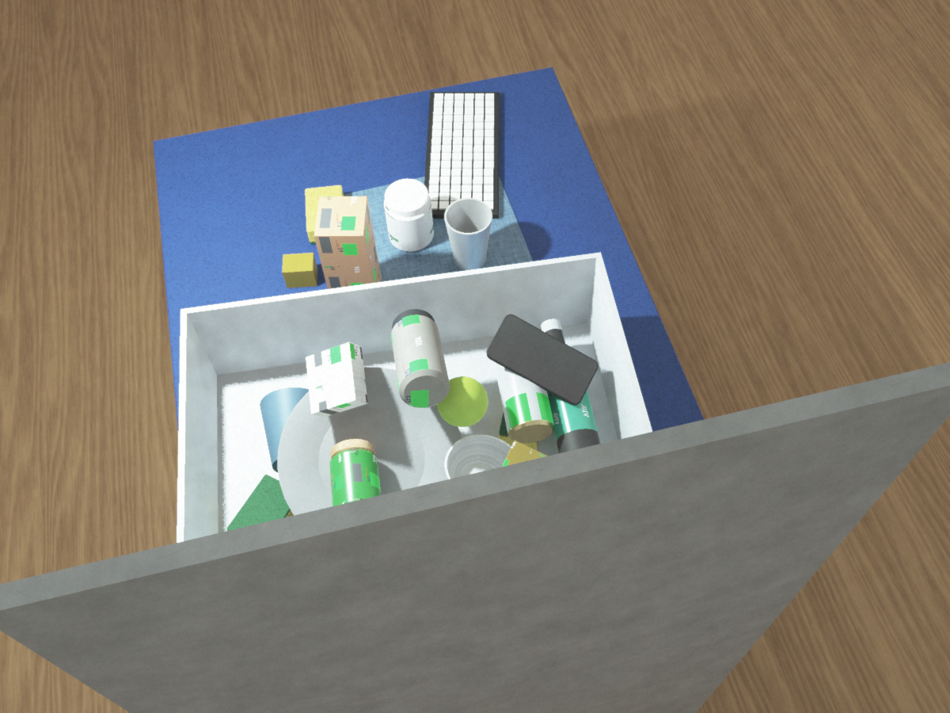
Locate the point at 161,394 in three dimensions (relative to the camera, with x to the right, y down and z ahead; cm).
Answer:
(-76.9, 9.4, 228.9)

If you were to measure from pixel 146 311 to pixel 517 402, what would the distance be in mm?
1463

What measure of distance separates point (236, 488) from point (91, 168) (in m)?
1.721

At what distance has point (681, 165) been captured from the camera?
2659 millimetres

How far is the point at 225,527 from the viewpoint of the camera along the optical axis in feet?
4.300

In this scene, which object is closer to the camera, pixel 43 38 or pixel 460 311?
pixel 460 311

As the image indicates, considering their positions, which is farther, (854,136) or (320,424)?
(854,136)

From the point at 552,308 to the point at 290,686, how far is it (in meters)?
0.685

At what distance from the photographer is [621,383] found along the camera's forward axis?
129.2 centimetres

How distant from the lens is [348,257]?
4.492 ft

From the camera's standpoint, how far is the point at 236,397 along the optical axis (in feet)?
4.668

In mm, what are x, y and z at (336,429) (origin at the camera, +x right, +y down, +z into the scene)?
(-192, 102, 1299)

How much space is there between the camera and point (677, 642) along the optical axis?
128.0cm

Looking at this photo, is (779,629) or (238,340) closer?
(238,340)

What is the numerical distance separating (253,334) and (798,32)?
7.548ft

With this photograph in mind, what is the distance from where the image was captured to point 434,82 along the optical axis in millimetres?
2862

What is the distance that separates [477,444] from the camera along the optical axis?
4.221ft

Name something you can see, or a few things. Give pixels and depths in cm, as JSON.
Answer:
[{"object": "keyboard", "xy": [462, 149], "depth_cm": 167.3}, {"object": "jar", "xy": [353, 471], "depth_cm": 121.5}]
